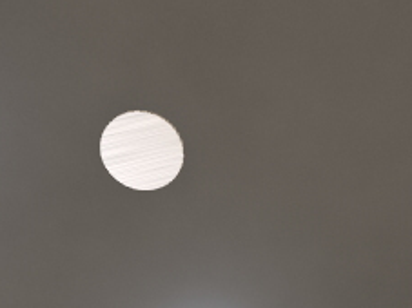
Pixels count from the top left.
<question>From this vantage point, how far off is the coin at pixel column 142, row 149 in meters? Format: JSON</question>
<answer>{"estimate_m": 0.132}</answer>
<question>Can you estimate how far the coin at pixel column 142, row 149 is from the tray at pixel column 292, row 223 in meters? Format: JSON</question>
<answer>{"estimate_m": 0.047}</answer>
<question>Find the distance between the tray at pixel column 292, row 223 and the camera. Answer in meters. Format: JSON</question>
<answer>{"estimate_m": 0.135}</answer>
